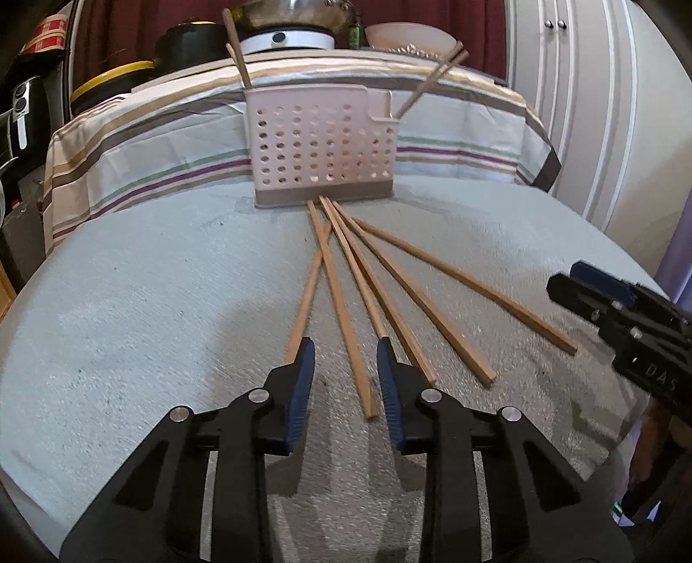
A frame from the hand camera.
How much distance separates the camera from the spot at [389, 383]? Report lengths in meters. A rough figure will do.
0.09 m
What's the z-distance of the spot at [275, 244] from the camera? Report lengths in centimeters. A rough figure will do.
24 cm
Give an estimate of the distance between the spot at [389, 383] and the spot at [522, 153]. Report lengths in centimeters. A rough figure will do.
67 cm
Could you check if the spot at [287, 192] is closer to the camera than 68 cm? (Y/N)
Y
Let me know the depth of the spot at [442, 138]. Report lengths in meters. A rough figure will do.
0.48 m
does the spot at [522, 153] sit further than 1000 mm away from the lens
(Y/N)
N
